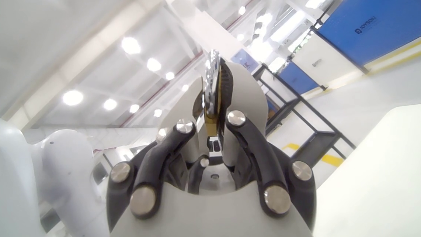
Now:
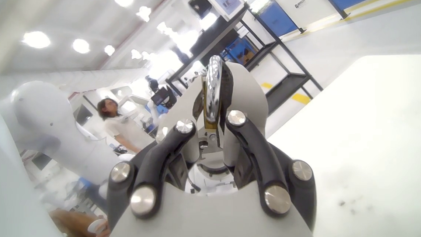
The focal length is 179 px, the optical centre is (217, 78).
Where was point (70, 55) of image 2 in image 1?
[98, 113]
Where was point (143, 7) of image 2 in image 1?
[168, 72]
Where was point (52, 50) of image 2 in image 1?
[83, 107]
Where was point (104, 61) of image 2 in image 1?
[128, 119]
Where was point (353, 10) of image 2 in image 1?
[374, 65]
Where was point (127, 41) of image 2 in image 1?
[152, 100]
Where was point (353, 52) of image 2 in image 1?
[383, 107]
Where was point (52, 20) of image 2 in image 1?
[88, 81]
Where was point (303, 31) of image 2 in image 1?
[325, 88]
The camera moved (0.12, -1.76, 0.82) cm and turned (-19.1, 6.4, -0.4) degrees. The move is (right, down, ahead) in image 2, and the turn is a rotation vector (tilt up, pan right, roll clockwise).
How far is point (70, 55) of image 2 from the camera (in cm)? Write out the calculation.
In image 1: (98, 113)
Lens distortion: too large to triangulate
Depth by eye ≈ 424.5 cm
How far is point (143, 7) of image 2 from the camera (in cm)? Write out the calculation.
In image 1: (168, 72)
Lens distortion: small
With the camera's turn undone = (168, 72) rotated by (19.1, -6.4, 0.4) degrees = (141, 7)
Shift in x = 141 − 143 = -2 px, too small to triangulate
Depth by eye ≈ 492.4 cm
